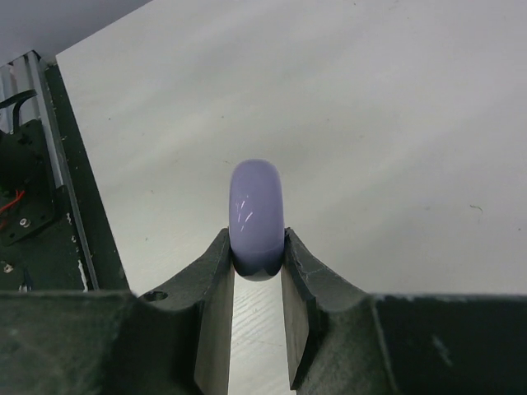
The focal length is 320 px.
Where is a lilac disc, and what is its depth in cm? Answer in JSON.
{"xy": [257, 232], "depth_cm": 11.2}
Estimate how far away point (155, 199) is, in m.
0.357
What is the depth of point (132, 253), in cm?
33.1
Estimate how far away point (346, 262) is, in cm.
27.7
